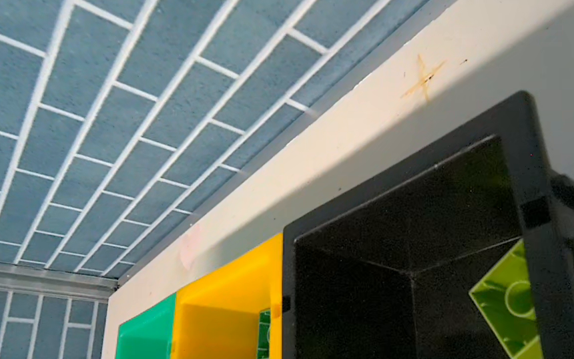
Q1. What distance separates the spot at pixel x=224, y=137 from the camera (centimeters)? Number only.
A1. 46

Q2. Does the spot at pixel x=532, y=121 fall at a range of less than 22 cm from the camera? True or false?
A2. True.

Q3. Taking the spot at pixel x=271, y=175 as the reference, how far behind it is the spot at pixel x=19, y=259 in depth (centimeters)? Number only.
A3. 33

